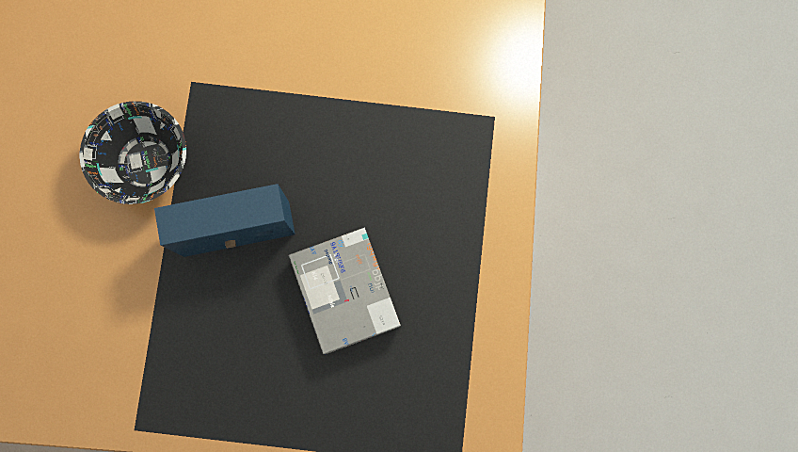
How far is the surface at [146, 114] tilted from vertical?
Roughly 28 degrees.

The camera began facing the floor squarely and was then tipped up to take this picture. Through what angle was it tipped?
Roughly 9 degrees.

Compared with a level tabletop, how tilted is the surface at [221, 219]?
Roughly 0 degrees.

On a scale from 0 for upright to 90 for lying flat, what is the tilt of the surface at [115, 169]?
Roughly 34 degrees.

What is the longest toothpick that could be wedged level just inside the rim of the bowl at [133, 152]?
Roughly 11.6 cm.

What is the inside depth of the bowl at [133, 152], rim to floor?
Roughly 5.3 cm.

